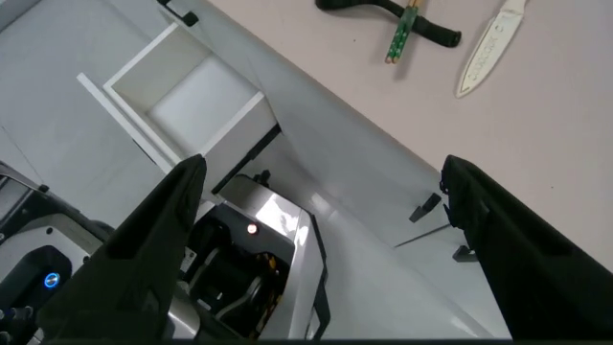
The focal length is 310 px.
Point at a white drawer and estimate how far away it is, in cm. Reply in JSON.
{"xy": [192, 110], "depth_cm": 83.6}
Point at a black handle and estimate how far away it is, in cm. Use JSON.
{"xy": [190, 19], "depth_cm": 55.2}
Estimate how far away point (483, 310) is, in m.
0.69
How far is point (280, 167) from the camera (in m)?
1.11
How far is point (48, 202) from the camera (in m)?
0.38
